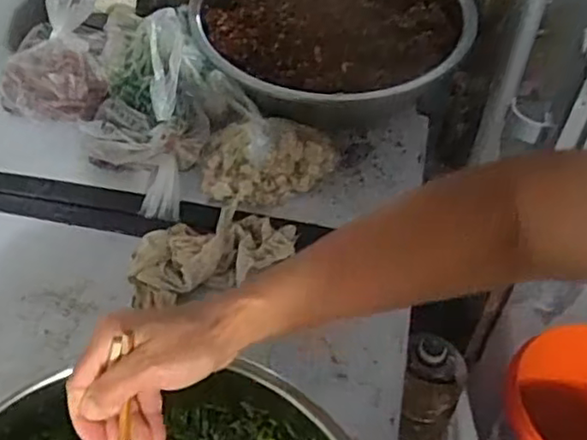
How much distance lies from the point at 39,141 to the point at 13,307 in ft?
0.830

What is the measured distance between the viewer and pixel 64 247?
0.806m

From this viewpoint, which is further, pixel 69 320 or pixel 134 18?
pixel 134 18

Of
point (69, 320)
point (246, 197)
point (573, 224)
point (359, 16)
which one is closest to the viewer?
point (573, 224)

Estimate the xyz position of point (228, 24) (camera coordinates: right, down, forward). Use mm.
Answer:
(-95, -283, 921)

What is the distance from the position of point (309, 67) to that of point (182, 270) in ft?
1.047

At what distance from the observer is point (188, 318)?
0.417 meters

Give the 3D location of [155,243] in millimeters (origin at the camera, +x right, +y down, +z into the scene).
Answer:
(-164, 28, 756)

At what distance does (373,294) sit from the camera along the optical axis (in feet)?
1.451

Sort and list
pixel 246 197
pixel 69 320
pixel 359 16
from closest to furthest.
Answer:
pixel 69 320 < pixel 246 197 < pixel 359 16

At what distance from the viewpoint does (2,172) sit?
2.926ft

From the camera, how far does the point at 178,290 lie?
0.736 meters

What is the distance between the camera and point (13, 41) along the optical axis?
1220 millimetres

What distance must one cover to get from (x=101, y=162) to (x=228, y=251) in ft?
0.745

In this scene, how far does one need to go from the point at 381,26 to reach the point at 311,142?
20.4 cm

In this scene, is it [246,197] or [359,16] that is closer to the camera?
[246,197]

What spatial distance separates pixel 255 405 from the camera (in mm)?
594

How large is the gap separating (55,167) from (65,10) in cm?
21.4

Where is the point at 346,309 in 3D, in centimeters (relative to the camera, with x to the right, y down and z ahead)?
(3.5, 6.0, 44.5)

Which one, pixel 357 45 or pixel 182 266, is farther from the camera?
pixel 357 45

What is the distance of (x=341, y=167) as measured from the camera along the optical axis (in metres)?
0.890

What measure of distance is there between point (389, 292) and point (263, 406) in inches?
8.38

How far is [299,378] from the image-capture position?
27.55 inches
